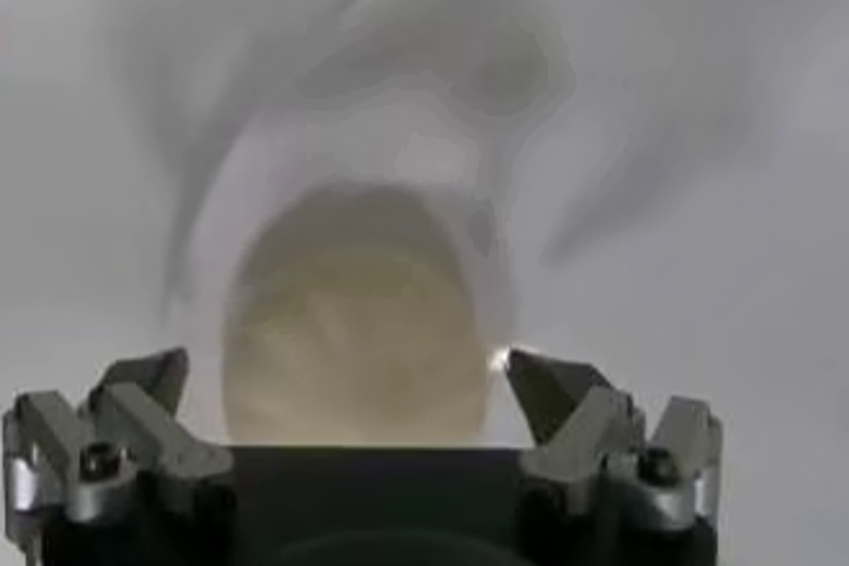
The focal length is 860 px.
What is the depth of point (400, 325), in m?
0.241
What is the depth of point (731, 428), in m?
0.265
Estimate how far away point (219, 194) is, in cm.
24.8
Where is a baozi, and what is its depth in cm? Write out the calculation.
Pixel: (353, 312)
Edge pixels: (230, 315), (474, 315)
Apparent size = 474 − 230 = 244 px
Real size ≈ 7.2 cm
Distance = focal length × real size / apparent size = 860 × 7.2 / 244 = 25.4 cm
